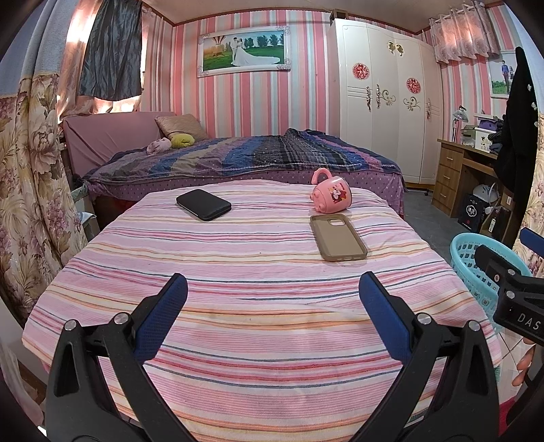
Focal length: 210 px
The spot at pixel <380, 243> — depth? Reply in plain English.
In camera coordinates, the spot at pixel <380, 243> has a depth of 330 mm.

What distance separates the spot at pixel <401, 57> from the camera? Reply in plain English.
Measured from the camera, the spot at pixel <401, 57> is 1666 mm away.

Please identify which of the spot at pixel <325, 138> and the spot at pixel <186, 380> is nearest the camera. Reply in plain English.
Of the spot at pixel <186, 380> and the spot at pixel <325, 138>, the one nearer the lens is the spot at pixel <186, 380>.

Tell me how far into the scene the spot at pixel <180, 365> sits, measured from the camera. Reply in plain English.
Looking through the camera, the spot at pixel <180, 365> is about 149 mm away.

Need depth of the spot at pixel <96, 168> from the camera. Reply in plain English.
The image puts the spot at pixel <96, 168> at a depth of 1172 mm.

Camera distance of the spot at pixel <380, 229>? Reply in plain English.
From the lens, the spot at pixel <380, 229> is about 366 mm away.

